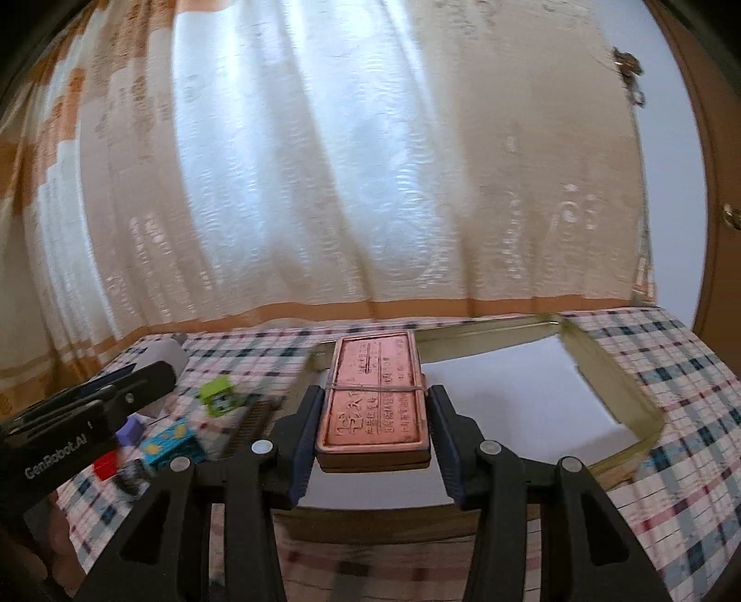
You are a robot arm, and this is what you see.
Q: Do you know how wide the copper tin is in centimeters?
A: About 3.9 centimeters
Q: What's the camera's distance to the gold tin tray in centimeters?
A: About 12.7 centimeters
